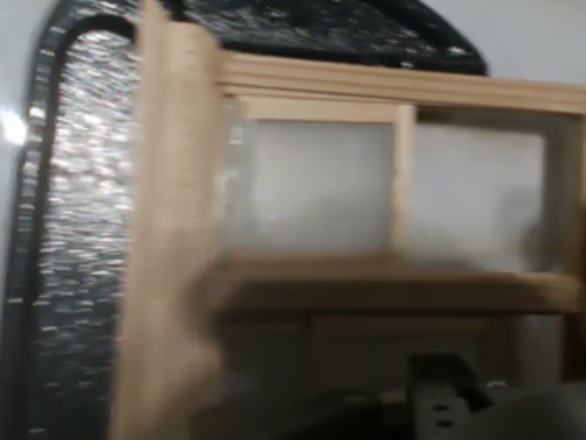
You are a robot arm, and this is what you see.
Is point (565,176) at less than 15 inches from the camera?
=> Yes
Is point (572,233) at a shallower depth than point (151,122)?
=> No
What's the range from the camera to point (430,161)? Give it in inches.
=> 10.1 inches
